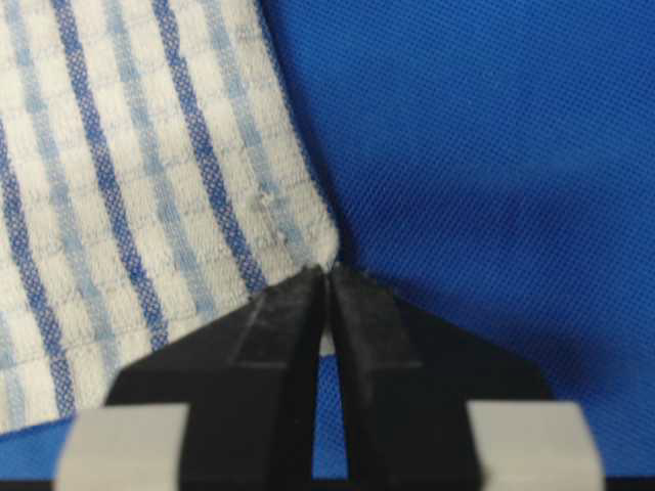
depth reading for the spot at pixel (595, 197)	6.5 in
3D distance between the spot at pixel (138, 229) and the spot at pixel (578, 33)	4.8 in
the spot at pixel (33, 194) distance from lens	7.0 in
dist the spot at pixel (605, 87) to the spot at pixel (60, 202)	5.6 in
sensor-to-spot at pixel (605, 87) distance	6.5 in
point-to-point distance the spot at pixel (124, 192)–the spot at pixel (33, 194)	1.0 in
the spot at pixel (60, 202) distance to camera	7.0 in
